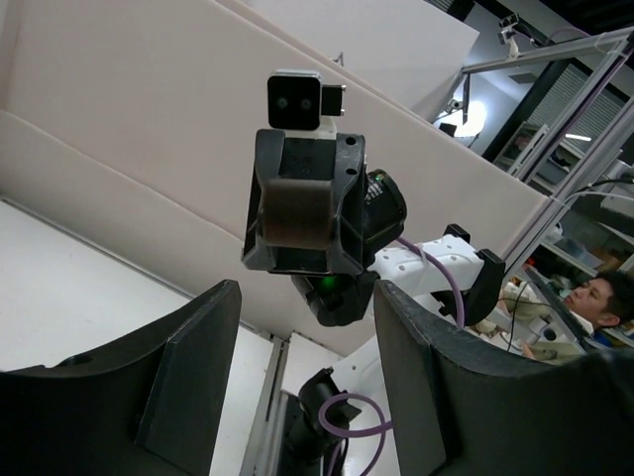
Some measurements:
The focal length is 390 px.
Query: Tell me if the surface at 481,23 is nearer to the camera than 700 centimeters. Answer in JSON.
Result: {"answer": true}
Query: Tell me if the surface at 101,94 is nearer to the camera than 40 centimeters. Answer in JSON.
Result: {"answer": false}
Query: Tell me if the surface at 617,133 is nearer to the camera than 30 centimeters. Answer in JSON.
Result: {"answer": false}
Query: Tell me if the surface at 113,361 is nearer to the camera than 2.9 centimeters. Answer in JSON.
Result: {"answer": false}
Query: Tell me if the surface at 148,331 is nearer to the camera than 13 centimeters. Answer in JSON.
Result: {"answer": true}
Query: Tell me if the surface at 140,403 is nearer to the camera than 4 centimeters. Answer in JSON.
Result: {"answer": false}
